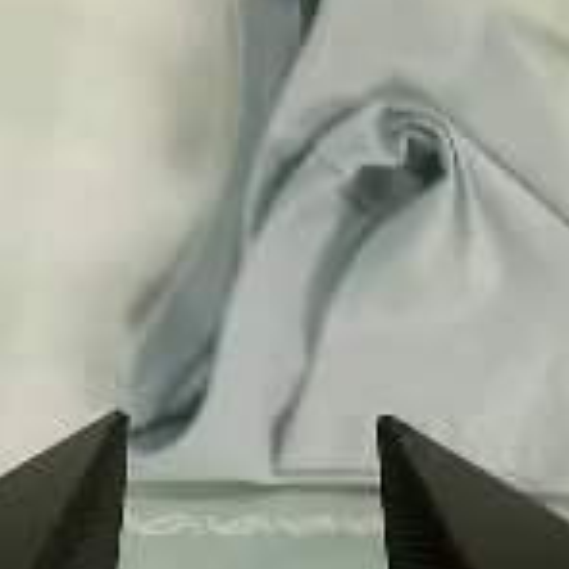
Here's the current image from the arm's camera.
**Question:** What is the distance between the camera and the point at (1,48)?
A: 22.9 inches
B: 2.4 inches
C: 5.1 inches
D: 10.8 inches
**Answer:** D: 10.8 inches

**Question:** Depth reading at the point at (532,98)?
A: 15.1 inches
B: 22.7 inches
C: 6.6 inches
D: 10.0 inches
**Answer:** A: 15.1 inches

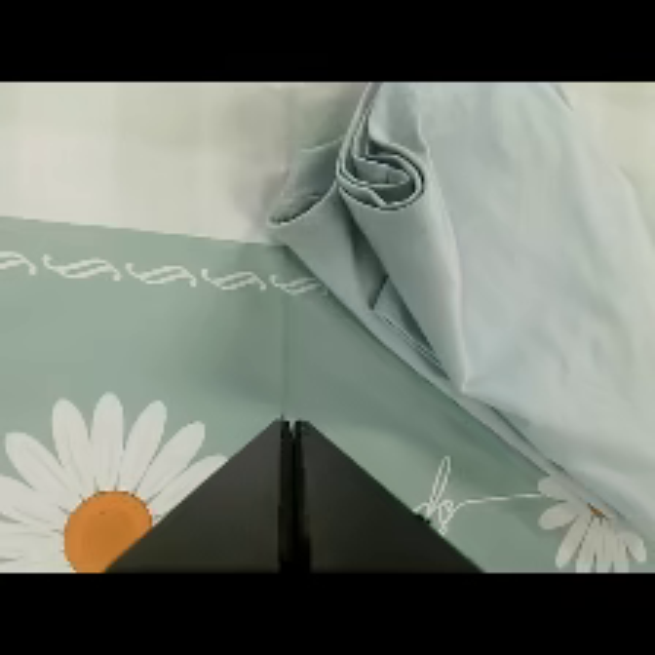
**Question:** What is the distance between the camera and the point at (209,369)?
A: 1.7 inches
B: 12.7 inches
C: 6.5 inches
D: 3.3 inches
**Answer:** B: 12.7 inches

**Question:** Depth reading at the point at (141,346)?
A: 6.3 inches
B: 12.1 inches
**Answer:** B: 12.1 inches

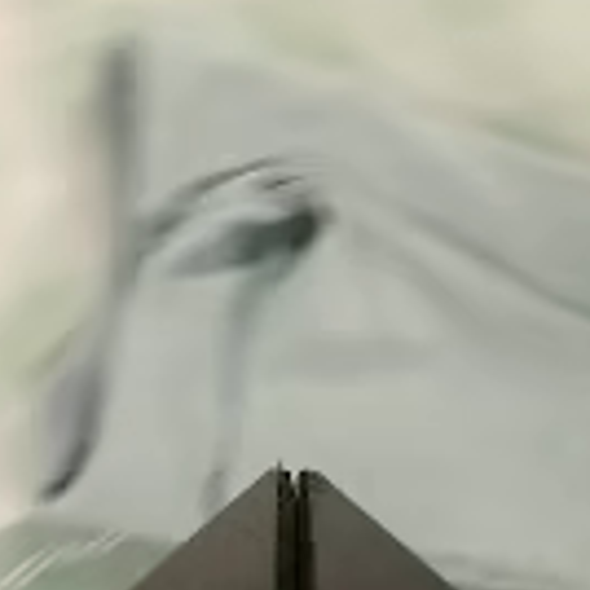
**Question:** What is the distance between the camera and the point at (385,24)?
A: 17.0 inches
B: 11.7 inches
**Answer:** A: 17.0 inches

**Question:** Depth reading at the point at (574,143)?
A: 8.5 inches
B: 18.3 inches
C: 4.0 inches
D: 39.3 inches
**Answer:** B: 18.3 inches

